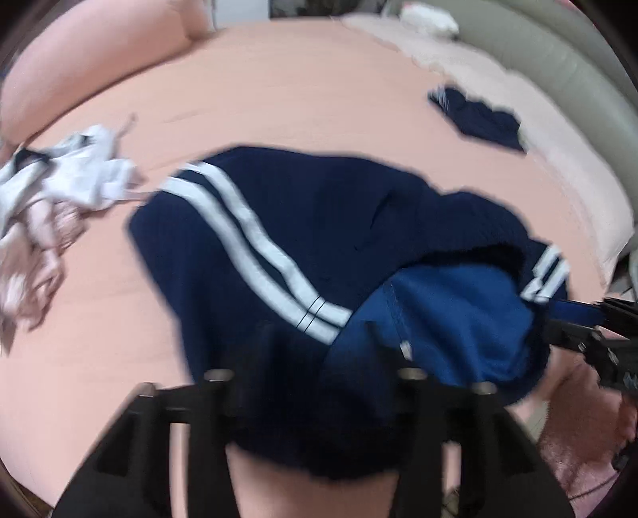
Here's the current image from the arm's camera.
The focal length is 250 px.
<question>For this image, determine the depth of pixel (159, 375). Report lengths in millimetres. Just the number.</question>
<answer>124</answer>
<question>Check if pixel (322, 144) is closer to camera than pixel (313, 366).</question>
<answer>no</answer>
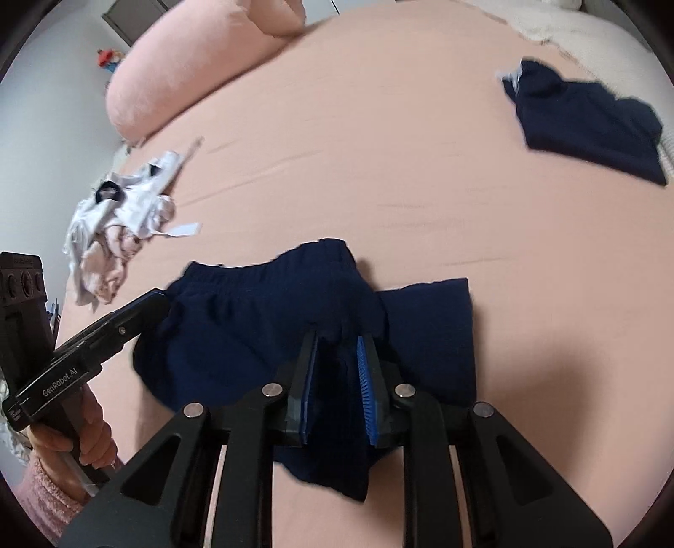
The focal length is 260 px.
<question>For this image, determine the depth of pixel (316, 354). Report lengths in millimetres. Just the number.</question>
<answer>106</answer>
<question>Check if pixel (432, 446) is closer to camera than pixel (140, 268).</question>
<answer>yes</answer>
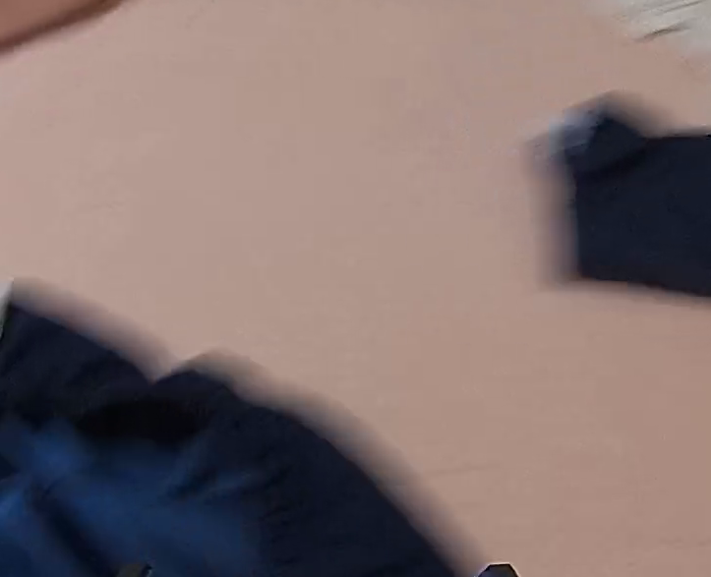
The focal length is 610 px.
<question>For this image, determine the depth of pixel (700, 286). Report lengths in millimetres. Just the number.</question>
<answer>254</answer>
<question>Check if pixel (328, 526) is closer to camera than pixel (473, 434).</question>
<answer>yes</answer>
